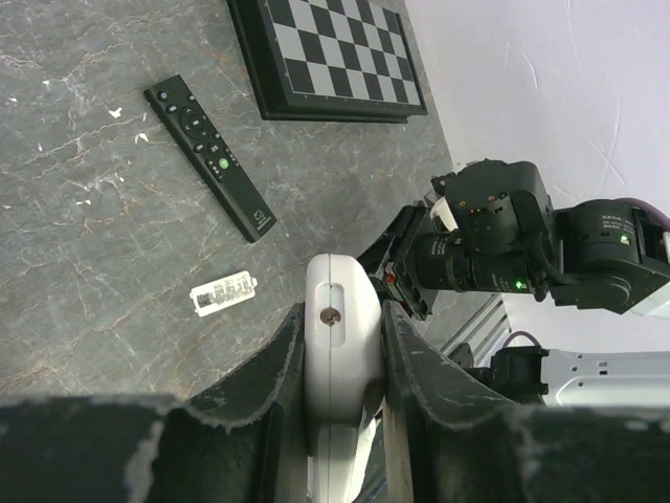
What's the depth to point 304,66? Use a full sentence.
Point 304,66 has a depth from the camera of 0.472 metres.
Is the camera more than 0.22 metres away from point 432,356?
no
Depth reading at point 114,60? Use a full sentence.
The camera sees point 114,60 at a depth of 0.353 metres.
